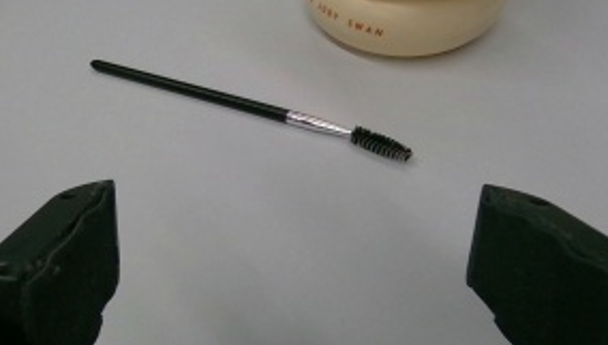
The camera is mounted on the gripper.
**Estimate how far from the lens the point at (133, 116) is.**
approximately 0.215 m

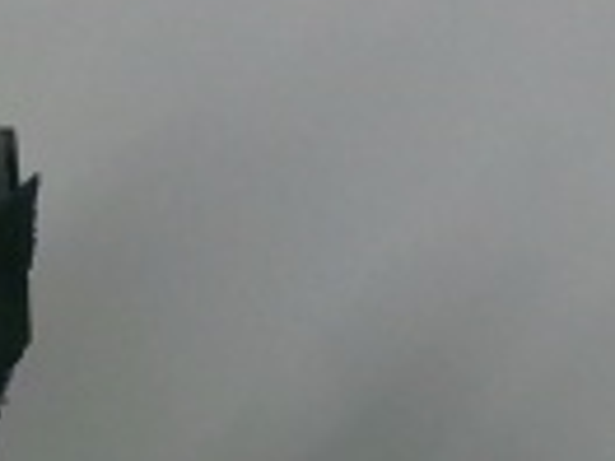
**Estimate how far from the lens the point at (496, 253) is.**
approximately 0.202 m

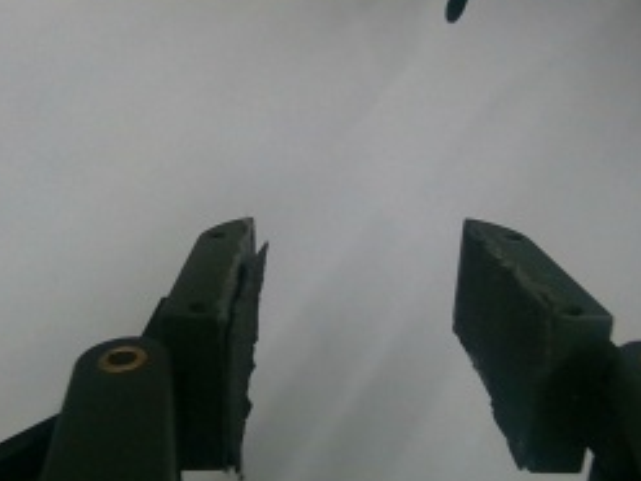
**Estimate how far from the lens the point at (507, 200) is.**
approximately 0.205 m

